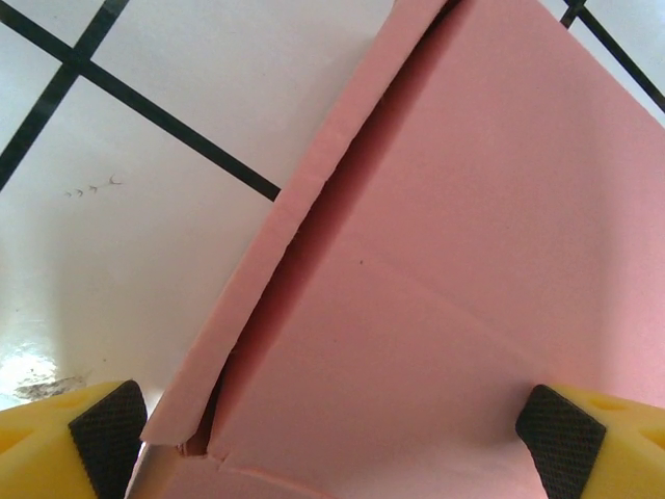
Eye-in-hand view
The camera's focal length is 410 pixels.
Distance the end effector must still advance to draw level with the pink paper box at [469, 260]? In centimetres, please.
-> 1.8cm
Gripper needs to face the pink paper box at [469, 260]. What's the shift across and up/down?
A) right 3.1cm, then down 2.7cm B) left 3.1cm, then up 2.7cm C) left 3.1cm, then down 2.7cm D) right 3.1cm, then up 2.7cm
-> D)
